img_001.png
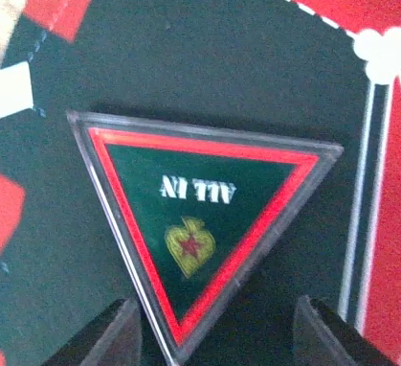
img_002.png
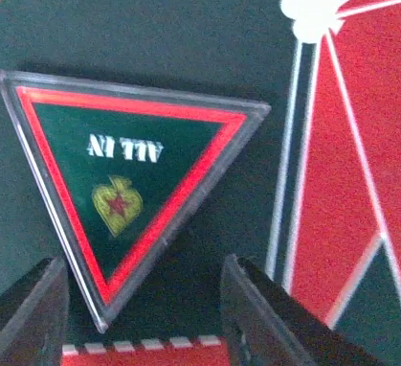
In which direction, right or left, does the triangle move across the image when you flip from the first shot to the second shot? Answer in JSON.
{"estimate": "left"}

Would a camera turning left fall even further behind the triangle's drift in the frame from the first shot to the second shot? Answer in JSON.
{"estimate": "no"}

